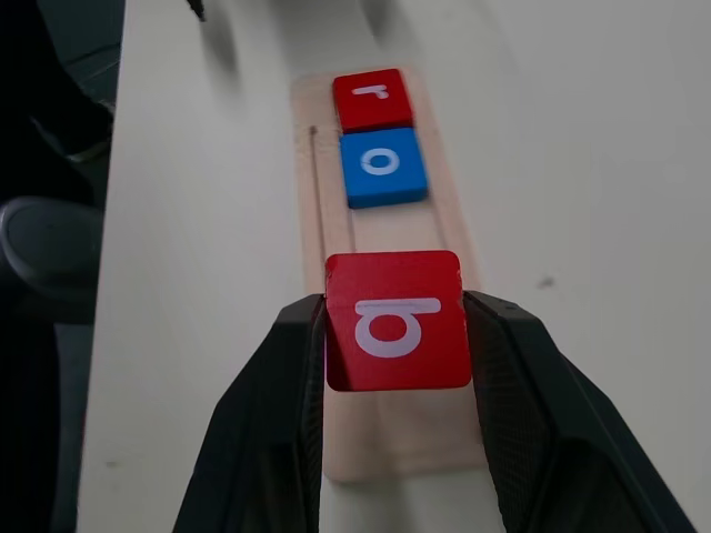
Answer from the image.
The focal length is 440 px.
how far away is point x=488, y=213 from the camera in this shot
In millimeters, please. Around 155 mm.
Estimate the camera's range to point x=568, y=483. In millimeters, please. Around 62 mm.
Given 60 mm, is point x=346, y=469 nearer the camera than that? No.
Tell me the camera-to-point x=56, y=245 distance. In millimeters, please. Around 310 mm.
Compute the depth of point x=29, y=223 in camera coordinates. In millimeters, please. Around 308 mm.
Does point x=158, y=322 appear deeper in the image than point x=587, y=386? Yes.
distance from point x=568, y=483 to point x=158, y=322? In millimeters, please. Around 128 mm.
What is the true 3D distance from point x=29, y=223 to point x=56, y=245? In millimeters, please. Around 24 mm.
